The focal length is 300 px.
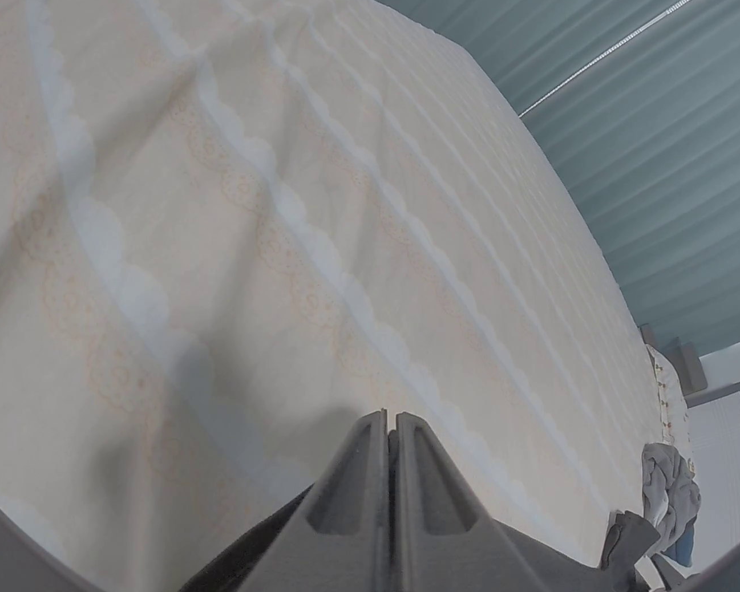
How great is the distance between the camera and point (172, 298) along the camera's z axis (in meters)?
0.092

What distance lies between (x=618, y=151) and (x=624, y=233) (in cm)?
39.2

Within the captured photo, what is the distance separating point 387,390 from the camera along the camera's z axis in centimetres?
13.5

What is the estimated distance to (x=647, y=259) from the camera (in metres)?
1.087

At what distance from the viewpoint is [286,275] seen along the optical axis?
12.3cm

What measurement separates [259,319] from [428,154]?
8.52 inches

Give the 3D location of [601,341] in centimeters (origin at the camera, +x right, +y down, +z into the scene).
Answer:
(40.2, 8.9, 43.3)

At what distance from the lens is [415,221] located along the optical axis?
0.195 metres

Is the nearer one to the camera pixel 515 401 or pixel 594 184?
pixel 515 401

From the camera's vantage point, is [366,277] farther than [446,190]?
No

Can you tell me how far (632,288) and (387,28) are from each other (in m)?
1.629

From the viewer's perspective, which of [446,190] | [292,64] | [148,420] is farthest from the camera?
[446,190]

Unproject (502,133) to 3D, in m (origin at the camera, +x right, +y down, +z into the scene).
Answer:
(0.268, -0.327, 0.513)

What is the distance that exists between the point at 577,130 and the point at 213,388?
4.895 ft

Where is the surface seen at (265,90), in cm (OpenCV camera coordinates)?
(-6.5, -12.1, 14.8)

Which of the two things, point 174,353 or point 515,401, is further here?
point 515,401

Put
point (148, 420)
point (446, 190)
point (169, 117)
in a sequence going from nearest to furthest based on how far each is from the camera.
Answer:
1. point (148, 420)
2. point (169, 117)
3. point (446, 190)

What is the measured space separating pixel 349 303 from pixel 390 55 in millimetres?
347

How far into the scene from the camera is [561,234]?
0.503 meters

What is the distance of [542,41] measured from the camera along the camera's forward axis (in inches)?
33.31

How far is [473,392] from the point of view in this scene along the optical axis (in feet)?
0.566

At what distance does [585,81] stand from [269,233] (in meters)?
1.454

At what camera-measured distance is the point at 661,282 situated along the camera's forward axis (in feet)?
3.599
